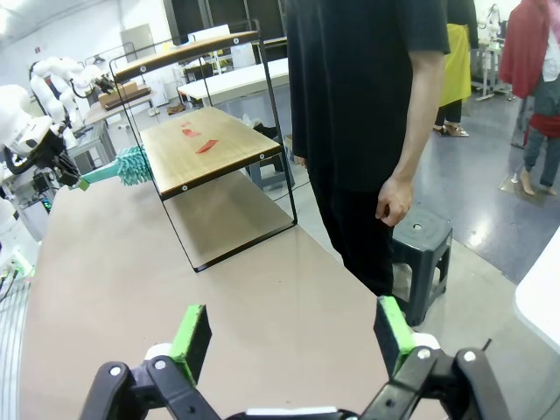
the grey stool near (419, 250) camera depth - 105 cm
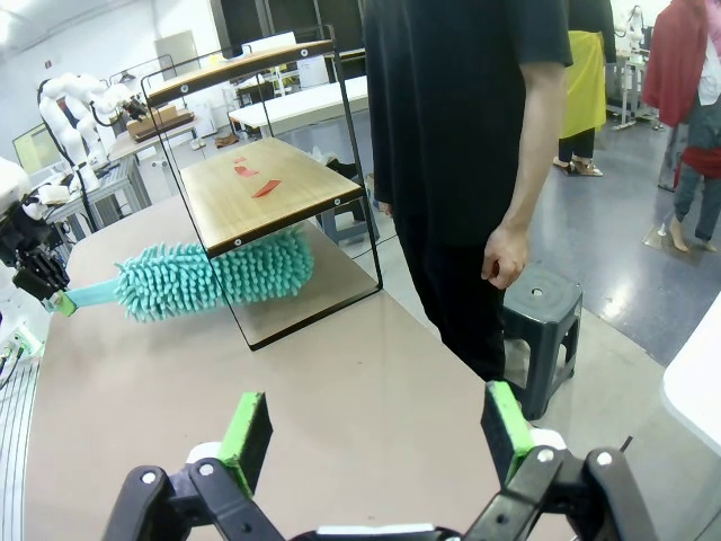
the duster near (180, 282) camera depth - 51 cm
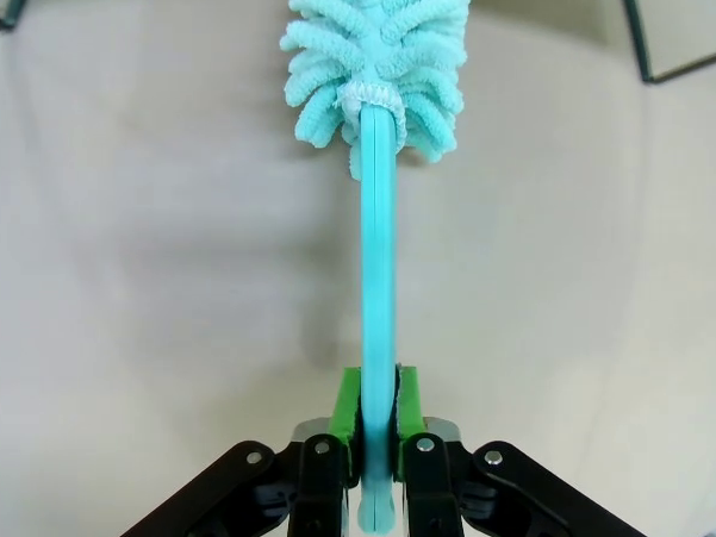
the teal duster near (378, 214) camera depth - 13 cm
